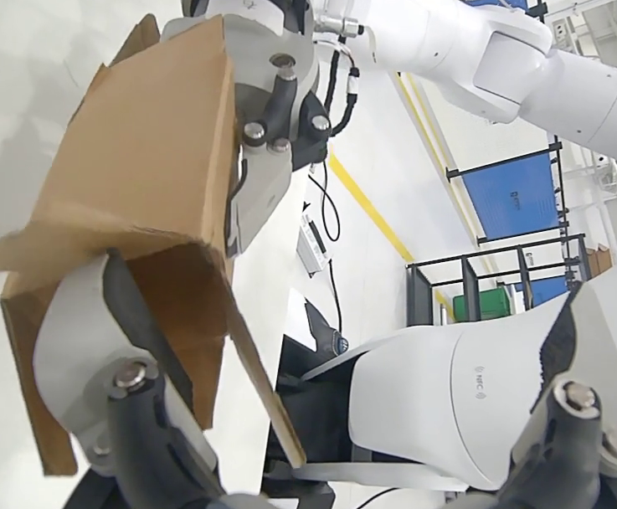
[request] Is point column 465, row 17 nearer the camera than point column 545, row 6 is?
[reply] yes
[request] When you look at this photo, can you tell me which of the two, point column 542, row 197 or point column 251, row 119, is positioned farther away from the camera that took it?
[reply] point column 542, row 197
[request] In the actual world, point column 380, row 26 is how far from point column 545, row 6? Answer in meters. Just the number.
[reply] 3.186
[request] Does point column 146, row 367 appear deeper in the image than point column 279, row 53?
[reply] no
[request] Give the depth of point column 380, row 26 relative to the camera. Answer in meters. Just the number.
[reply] 0.299
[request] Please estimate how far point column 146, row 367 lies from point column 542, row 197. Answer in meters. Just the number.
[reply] 4.472
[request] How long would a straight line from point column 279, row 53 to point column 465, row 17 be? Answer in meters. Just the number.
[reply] 0.236
